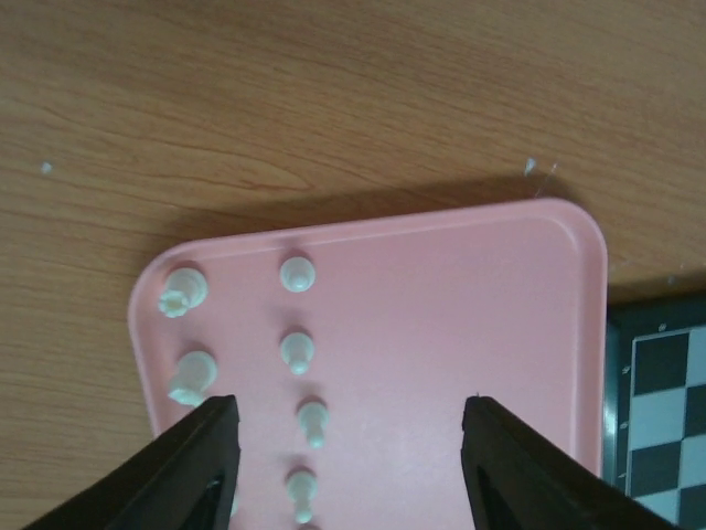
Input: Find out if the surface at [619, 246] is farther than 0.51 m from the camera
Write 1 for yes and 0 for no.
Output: 0
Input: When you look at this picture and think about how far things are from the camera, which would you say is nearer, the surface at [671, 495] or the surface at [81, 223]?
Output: surface at [81, 223]
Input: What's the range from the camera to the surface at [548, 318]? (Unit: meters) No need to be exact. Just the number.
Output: 0.22
